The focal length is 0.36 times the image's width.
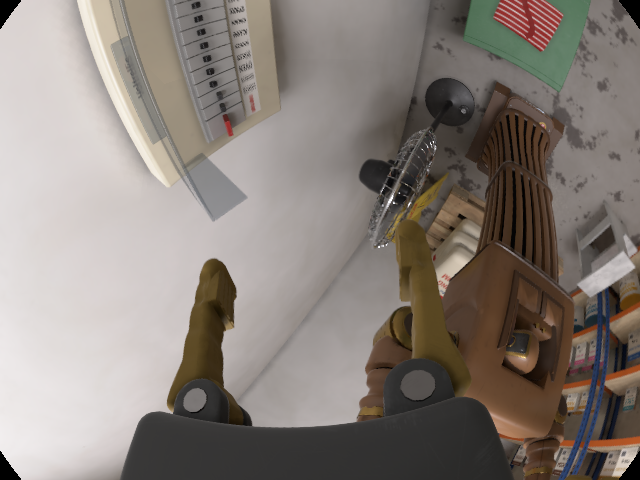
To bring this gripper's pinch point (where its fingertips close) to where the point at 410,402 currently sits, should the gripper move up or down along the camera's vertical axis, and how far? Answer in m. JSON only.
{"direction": "down", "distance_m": 0.027}

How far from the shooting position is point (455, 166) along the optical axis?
1.400m

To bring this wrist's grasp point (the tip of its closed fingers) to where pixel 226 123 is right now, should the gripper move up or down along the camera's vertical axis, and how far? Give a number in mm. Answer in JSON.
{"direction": "up", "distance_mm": 161}

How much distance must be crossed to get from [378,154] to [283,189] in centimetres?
82.5

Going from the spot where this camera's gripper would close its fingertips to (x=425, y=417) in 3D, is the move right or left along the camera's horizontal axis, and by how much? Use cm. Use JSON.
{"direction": "right", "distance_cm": 2.6}

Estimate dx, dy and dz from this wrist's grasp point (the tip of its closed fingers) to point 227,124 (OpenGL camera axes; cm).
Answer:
(-11.3, 16.0, -11.9)

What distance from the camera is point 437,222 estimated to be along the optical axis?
67.86 inches

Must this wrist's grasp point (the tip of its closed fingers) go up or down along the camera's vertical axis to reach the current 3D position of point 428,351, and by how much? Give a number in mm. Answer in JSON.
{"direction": "down", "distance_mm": 21}

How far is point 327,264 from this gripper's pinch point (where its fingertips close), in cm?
140.4

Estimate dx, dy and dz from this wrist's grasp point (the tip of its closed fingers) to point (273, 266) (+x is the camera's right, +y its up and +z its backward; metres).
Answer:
(-0.168, -0.088, -0.714)

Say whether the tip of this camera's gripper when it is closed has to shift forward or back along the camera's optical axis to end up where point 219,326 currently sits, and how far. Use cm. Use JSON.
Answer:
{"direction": "back", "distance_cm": 3.5}

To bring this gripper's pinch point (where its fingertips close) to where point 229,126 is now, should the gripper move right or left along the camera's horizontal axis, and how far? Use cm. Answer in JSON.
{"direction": "left", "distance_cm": 11.1}

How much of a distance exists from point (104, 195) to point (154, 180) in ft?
0.296

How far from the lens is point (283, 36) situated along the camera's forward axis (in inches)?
12.89

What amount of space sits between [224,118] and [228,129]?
0.017 meters

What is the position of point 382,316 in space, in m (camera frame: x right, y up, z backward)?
(0.523, -0.640, -1.812)

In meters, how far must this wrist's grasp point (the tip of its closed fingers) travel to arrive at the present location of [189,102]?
0.255

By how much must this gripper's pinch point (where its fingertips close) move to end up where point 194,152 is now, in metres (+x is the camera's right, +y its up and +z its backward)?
(-0.167, 0.133, -0.136)

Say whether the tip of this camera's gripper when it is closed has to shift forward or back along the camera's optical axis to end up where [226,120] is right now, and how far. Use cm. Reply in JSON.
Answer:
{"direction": "forward", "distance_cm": 11.8}

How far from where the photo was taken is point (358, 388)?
4.923 feet
